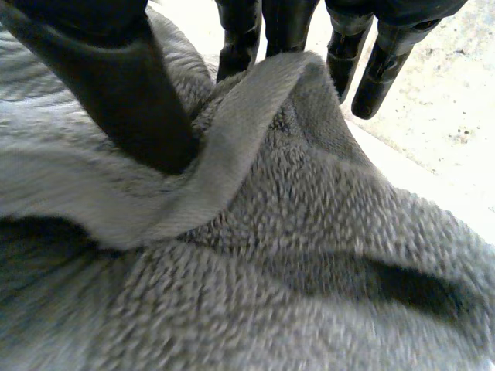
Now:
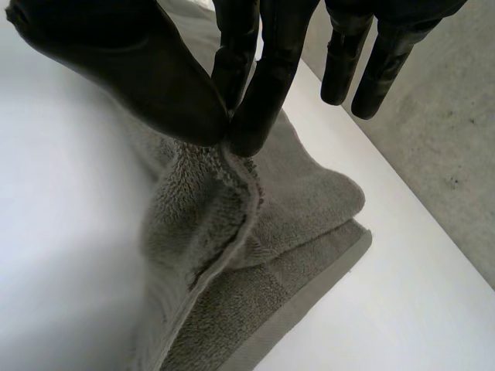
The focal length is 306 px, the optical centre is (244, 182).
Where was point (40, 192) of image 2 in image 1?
out of view
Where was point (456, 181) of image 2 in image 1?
[466, 132]
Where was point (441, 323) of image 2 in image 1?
out of view
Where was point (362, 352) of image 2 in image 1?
out of view
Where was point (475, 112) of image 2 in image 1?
[462, 39]
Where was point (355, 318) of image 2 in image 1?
out of view
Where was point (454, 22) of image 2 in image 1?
out of view
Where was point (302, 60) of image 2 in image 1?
hidden
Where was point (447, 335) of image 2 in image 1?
out of view
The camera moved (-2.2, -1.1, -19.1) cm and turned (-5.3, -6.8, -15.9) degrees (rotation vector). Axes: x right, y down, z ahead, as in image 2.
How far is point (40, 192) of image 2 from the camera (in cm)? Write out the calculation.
Same point in image 1: out of view, so can't triangulate
Depth ≈ 28.5 cm
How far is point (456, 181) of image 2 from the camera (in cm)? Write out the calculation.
Same point in image 1: (466, 132)
Lens distortion: small
With the camera's turn undone = (466, 132) rotated by (5.3, 6.8, 15.9) degrees = (540, 172)
Parallax in x = 540 - 456 = 84 px
Pixels from centre = 540 - 244 = 296 px
Depth = (focal length · move right - pixels from centre · move ahead) / parallax = (306 · (-2.2) - 296 · (-19.1)) / 84 = (-673.2 - (-5653.6)) / 84 = 4980.4 / 84 = 59.3 cm
